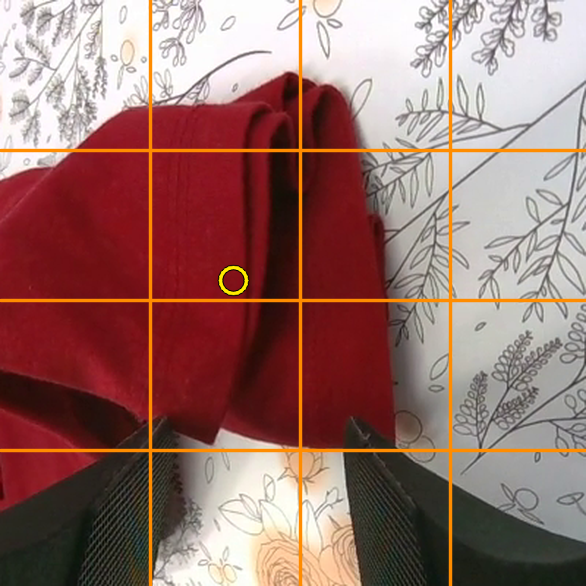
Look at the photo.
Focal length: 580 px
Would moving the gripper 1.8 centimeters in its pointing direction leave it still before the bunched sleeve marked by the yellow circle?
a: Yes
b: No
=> a: Yes
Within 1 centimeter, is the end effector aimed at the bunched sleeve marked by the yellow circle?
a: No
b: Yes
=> a: No
